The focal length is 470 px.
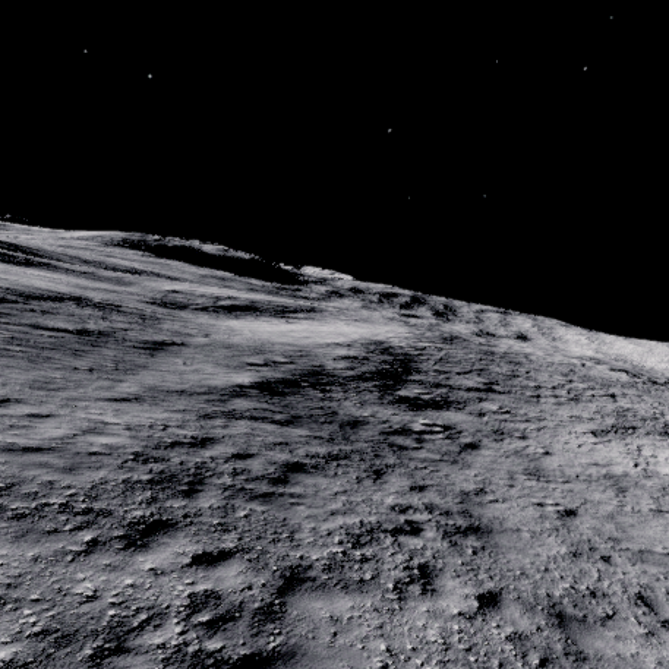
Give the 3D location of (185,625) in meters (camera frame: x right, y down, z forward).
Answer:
(-1.55, 3.10, 5.34)

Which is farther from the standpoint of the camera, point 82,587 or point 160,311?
point 160,311

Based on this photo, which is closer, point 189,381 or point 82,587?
point 82,587

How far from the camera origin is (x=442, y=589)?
7.12m

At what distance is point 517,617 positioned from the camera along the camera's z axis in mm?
6801

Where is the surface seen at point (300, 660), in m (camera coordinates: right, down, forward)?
(-0.32, 3.44, 5.18)

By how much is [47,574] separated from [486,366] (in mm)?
29184

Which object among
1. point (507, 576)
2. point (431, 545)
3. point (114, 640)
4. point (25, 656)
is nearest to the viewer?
point (25, 656)

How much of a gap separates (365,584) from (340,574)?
0.39 meters

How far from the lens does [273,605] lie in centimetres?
598

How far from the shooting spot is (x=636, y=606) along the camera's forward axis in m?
7.75

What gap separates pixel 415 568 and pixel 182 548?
3.53 metres

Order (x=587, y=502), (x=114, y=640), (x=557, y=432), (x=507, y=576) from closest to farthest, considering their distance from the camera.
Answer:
(x=114, y=640)
(x=507, y=576)
(x=587, y=502)
(x=557, y=432)

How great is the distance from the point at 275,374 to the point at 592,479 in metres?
12.4

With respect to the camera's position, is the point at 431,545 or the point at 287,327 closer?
the point at 431,545

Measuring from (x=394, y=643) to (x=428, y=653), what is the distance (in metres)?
0.41

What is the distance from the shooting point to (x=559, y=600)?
7507 mm

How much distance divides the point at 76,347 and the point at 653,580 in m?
17.4

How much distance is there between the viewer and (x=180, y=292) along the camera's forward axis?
45322 mm

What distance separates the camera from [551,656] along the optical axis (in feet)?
20.0

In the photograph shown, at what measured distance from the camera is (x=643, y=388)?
35.3 metres

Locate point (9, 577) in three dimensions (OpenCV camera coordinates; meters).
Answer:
(-3.43, 2.58, 5.52)

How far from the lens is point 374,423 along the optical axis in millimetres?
15983
